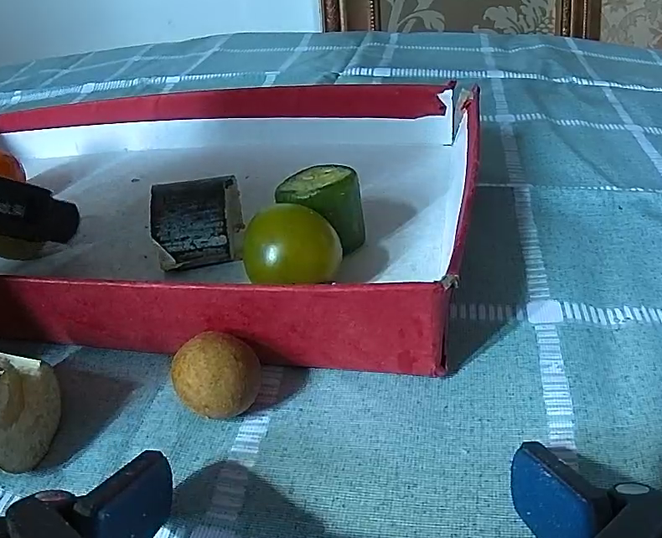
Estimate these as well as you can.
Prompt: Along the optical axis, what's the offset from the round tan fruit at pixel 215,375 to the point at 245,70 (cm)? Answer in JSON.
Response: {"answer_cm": 35}

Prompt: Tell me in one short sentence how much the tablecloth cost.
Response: I can't tell the tablecloth's price from a photo.

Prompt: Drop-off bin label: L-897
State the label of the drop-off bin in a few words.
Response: The label is L-897.

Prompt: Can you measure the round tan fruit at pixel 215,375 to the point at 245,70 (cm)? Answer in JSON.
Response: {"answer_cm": 41}

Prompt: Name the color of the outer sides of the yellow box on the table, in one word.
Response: Red

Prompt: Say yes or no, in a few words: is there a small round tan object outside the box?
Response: Yes, in front of it.

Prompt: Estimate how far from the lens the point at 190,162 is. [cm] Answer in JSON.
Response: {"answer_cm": 34}

